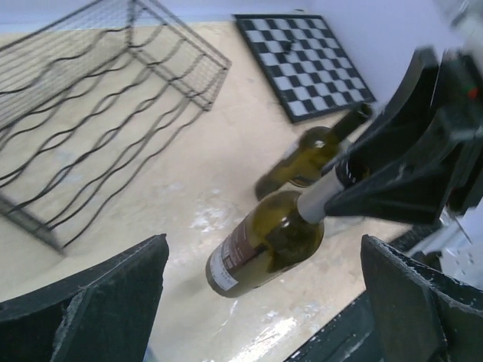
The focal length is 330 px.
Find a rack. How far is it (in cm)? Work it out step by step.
Position in the image: (38, 92)
Opposite edges: (11, 42), (139, 172)
Apparent size = √((139 − 11)² + (172 − 42)²) = 182 px
Real size ≈ 30.0 cm
Distance from the camera = focal length × real size ÷ apparent size = 330 × 30.0 ÷ 182 = 54.4 cm
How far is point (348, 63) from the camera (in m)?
0.94
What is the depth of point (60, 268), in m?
0.45
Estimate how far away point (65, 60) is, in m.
0.57
